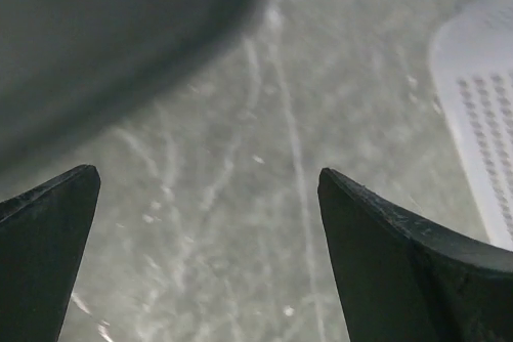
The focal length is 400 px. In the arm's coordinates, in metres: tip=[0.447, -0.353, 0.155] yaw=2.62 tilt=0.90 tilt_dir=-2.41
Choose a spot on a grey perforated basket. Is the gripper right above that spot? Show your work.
Grey perforated basket: pixel (492, 53)
Going straight down, the gripper lands at: (154, 148)
Error right in the picture ≈ 0.277 m
Error up in the picture ≈ 0.075 m
Picture right, in the arm's axes = (cos(yaw), sin(yaw)) = (cos(2.62), sin(2.62)) = (-0.867, 0.498)
Picture up, in the arm's axes = (-sin(yaw), cos(yaw)) = (-0.498, -0.867)
Move = error right × picture right + error up × picture up = 0.277 × (-0.867, 0.498) + 0.075 × (-0.498, -0.867) = (-0.278, 0.073) m
New position = tip + move = (0.447, -0.353) + (-0.278, 0.073) = (0.169, -0.280) m
Distance to move = √((-0.278)² + 0.073²) = 0.287 m
Lined up (within 0.02 m)? 0.287 ≥ 0.02, so no
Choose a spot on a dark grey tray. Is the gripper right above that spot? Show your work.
Dark grey tray: pixel (56, 1)
Going straight down, the gripper lands at: (154, 148)
Error right in the picture ≈ -0.062 m
Error up in the picture ≈ 0.094 m
Picture right, in the arm's axes = (cos(yaw), sin(yaw)) = (cos(2.62), sin(2.62)) = (-0.867, 0.498)
Picture up, in the arm's axes = (-sin(yaw), cos(yaw)) = (-0.498, -0.867)
Move = error right × picture right + error up × picture up = -0.062 × (-0.867, 0.498) + 0.094 × (-0.498, -0.867) = (0.007, -0.112) m
New position = tip + move = (0.447, -0.353) + (0.007, -0.112) = (0.454, -0.465) m
Distance to move = √(0.007² + (-0.112)²) = 0.112 m
Lined up (within 0.02 m)? 0.112 ≥ 0.02, so no
